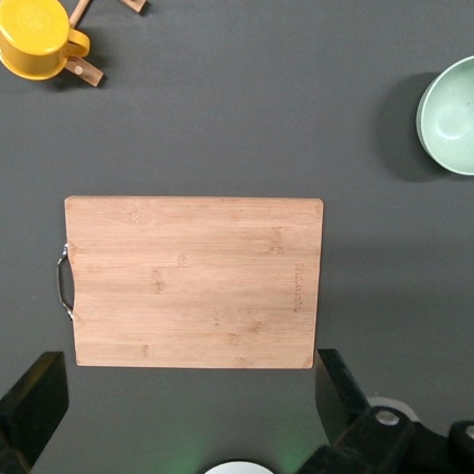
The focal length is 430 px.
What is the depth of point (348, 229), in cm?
56.8
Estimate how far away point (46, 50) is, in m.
0.42
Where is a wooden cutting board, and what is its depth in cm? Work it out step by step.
Pixel: (190, 282)
Edges: (74, 281), (318, 283)
Apparent size = sqrt((318 - 74)^2 + (283 - 281)^2) = 244 px
True size ≈ 32.6 cm
Depth = focal length * true size / apparent size = 430 * 32.6 / 244 = 57.5 cm
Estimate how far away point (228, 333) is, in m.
0.59
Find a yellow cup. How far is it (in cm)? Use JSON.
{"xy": [35, 40], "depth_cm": 41.9}
